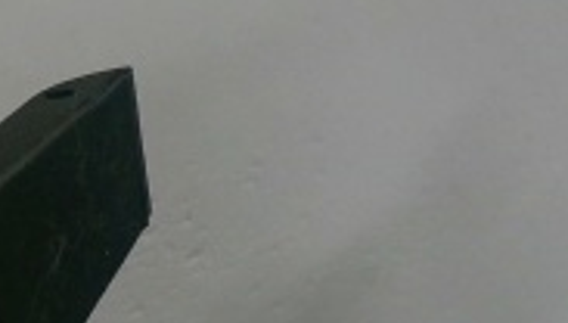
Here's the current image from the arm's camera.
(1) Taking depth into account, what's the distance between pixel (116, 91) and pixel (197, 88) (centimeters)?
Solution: About 8.5cm.
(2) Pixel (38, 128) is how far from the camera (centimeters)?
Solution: About 8.7cm.
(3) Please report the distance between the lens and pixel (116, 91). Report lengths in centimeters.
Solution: About 9.9cm.
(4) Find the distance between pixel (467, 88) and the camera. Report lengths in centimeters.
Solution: About 18.2cm.
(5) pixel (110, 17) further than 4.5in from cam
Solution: Yes.
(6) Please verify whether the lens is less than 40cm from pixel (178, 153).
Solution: Yes.
